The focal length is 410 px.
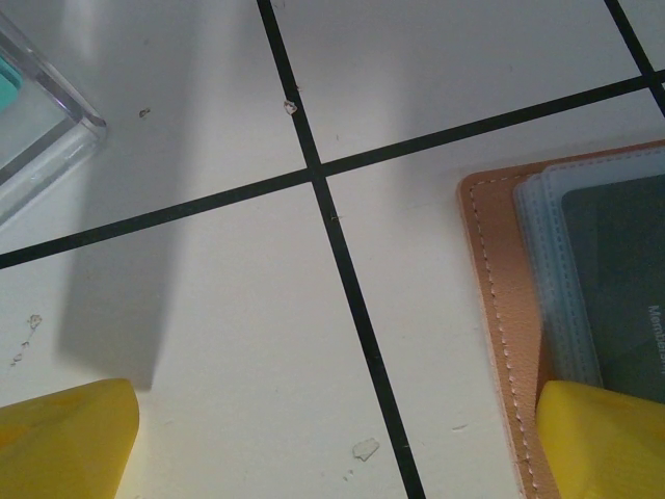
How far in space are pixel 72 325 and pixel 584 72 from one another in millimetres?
156

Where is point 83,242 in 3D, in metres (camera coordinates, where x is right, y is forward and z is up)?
(-0.065, 0.107, 0.002)

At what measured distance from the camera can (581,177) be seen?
0.099 m

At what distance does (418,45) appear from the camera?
4.69 inches

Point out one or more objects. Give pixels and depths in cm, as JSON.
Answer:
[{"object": "card holder", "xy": [499, 312], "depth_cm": 10.1}]

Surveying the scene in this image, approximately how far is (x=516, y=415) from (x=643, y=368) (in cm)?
2.9

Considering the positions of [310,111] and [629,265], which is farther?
[310,111]

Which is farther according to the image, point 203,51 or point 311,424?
point 203,51

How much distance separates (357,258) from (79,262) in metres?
0.072

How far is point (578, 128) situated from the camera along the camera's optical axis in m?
0.113

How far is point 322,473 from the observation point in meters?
0.095

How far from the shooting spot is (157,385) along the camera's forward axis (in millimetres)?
100

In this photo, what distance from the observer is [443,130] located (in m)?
0.113

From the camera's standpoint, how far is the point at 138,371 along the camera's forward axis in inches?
3.95

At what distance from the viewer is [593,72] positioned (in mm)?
117

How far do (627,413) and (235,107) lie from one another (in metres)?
0.114

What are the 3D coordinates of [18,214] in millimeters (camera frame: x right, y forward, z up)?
(-84, 109, 10)
